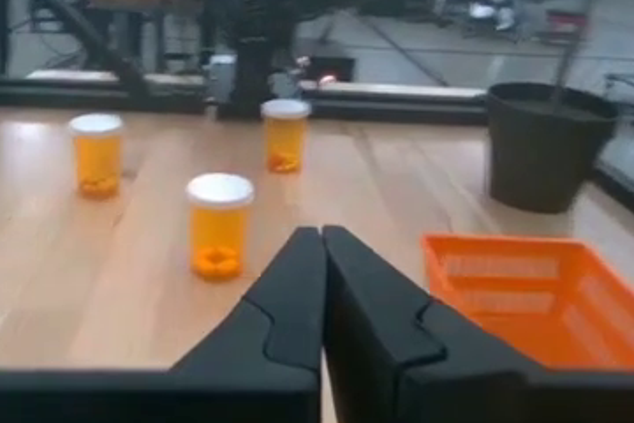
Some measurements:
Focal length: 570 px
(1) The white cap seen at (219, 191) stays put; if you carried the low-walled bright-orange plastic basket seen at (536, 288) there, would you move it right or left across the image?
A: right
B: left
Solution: B
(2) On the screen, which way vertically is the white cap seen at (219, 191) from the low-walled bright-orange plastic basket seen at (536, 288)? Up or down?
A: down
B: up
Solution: B
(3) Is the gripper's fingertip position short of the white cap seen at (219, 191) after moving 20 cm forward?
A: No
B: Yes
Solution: B
